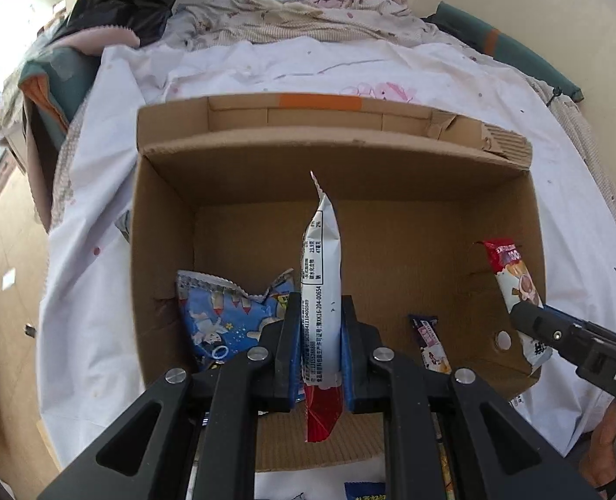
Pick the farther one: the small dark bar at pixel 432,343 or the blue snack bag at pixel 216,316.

The small dark bar.

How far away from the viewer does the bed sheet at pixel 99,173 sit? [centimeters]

Around 26.2 cm.

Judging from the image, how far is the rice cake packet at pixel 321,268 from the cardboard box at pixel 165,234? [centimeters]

Around 11.4 cm.

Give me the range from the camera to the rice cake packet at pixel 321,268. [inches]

Around 4.0 in.

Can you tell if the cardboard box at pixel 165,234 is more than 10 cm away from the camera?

Yes.

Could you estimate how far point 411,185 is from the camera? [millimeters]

Around 201 mm.

